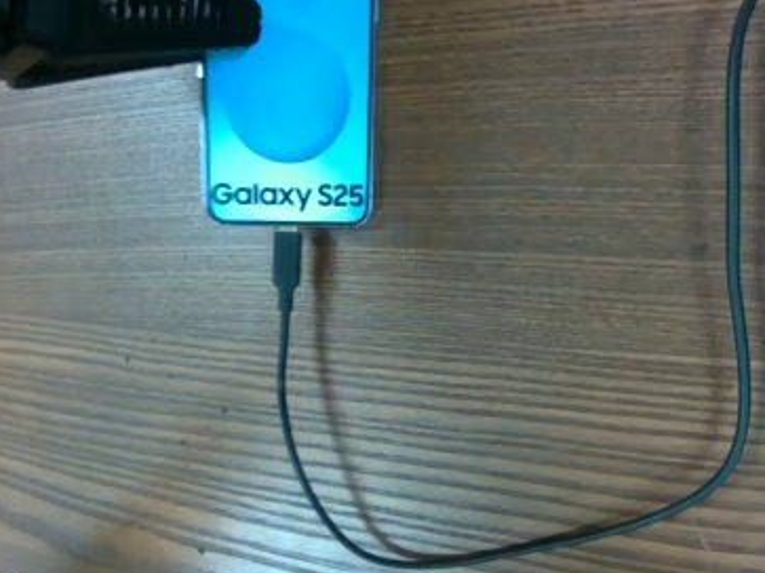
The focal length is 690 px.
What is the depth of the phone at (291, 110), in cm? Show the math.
Real size ≈ 6.5 cm
Edges: (207, 110), (371, 110)
Size in pixels = 371 - 207 = 164 px
Distance from the camera = focal length · real size / size in pixels = 690 · 6.5 / 164 = 27.3 cm
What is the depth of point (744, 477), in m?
0.253
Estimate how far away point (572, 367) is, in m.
0.270
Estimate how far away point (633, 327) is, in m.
0.257
